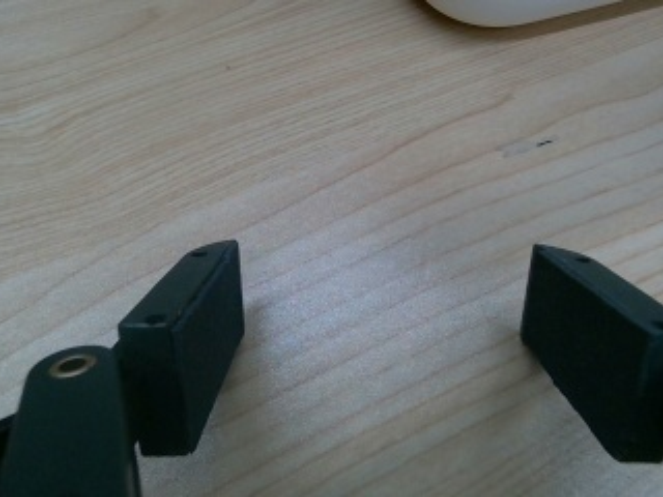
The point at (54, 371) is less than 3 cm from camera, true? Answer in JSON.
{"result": false}
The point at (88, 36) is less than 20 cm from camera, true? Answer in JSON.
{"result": true}
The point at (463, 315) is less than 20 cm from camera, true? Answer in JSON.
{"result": true}
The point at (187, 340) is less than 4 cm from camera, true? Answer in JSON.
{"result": false}
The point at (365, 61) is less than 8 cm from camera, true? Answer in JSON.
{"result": false}
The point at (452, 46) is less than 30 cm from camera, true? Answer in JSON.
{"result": true}
